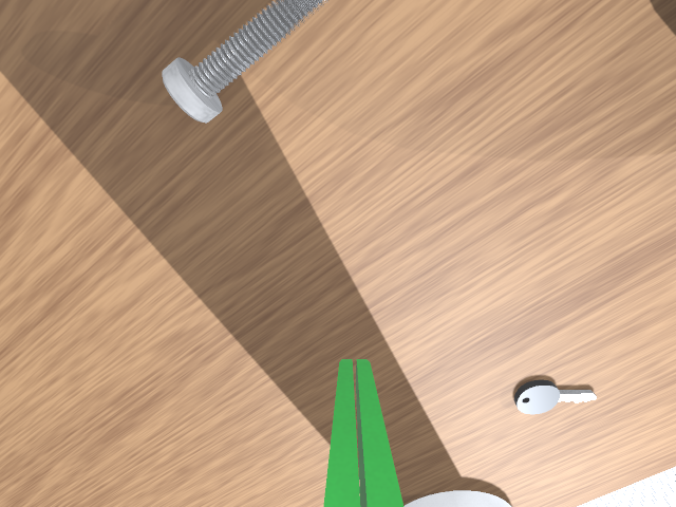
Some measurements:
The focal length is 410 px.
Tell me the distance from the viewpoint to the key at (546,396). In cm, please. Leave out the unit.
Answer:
21.3
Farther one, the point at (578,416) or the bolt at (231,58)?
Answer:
point at (578,416)
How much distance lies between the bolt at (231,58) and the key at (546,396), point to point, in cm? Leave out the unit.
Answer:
21.1
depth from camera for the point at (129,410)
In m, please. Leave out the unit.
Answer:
0.213
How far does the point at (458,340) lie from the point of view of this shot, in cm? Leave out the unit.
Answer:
19.7
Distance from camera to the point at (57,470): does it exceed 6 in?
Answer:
Yep.
